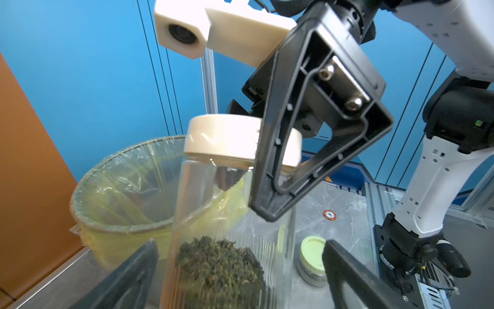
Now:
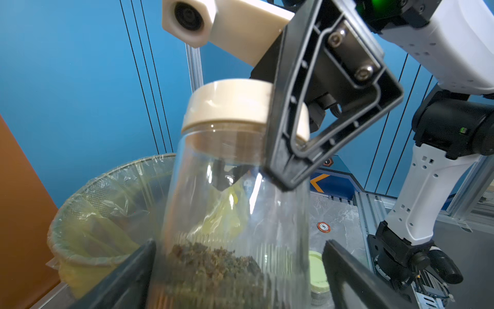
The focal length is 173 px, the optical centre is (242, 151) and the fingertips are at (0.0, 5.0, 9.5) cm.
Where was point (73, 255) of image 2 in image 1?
[93, 222]
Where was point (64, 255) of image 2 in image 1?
[85, 221]
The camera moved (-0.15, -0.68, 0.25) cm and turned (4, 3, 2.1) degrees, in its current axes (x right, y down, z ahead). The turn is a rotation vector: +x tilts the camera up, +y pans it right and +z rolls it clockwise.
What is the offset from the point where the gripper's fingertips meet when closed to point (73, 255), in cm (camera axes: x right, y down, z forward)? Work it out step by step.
Match in image 1: (93, 222)
Lens distortion: small
Corrected for the turn = (93, 222) rotated by (-4, -3, -2.1) degrees = (74, 247)
Parallax in y = 247 − 255 = -8 px, too small to triangulate
Depth ≈ 20.3 cm
Right of the camera ≈ -19.8 cm
Down from the camera ≈ 11.5 cm
Offset = (right, down, depth) − fingertips = (-19.8, 11.5, 20.3) − (0.0, 5.0, 9.5) = (-19.8, 6.5, 10.8) cm
Between the fingers? no
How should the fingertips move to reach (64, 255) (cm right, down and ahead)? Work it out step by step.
Match in image 1: (85, 221)
Lens distortion: small
Corrected for the turn = (85, 221) rotated by (-4, -3, -2.1) degrees = (65, 246)
Parallax in y = 246 − 255 = -9 px, too small to triangulate
Depth ≈ 20.5 cm
Right of the camera ≈ -21.0 cm
Down from the camera ≈ 11.5 cm
Offset = (right, down, depth) − fingertips = (-21.0, 11.5, 20.5) − (0.0, 5.0, 9.5) = (-21.0, 6.5, 11.0) cm
Between the fingers? no
